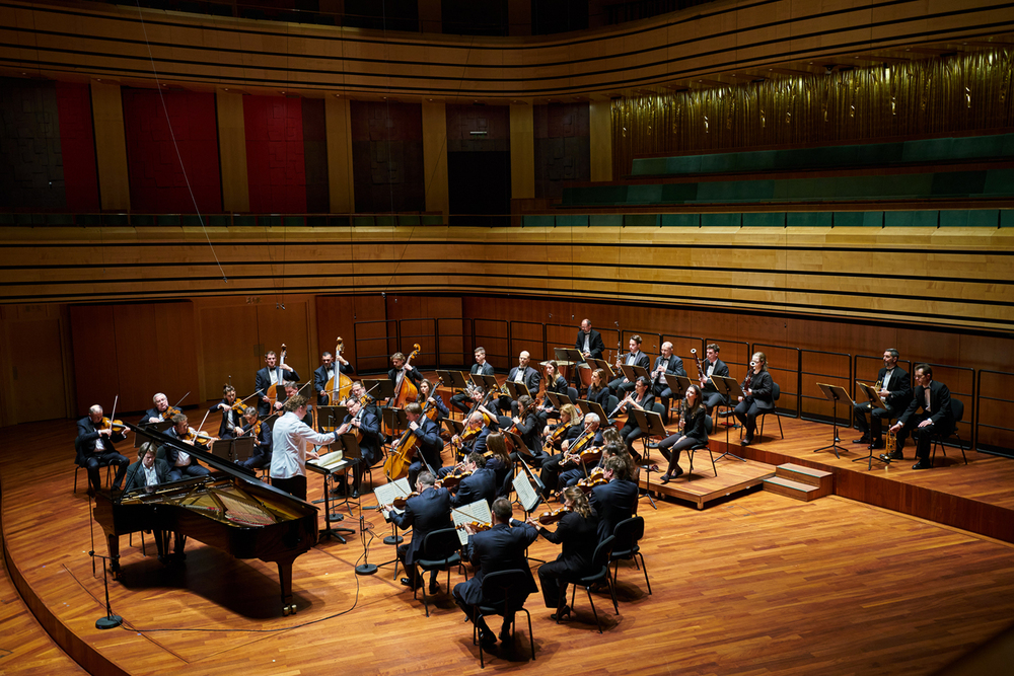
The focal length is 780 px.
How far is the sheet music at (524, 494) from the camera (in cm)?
707.0
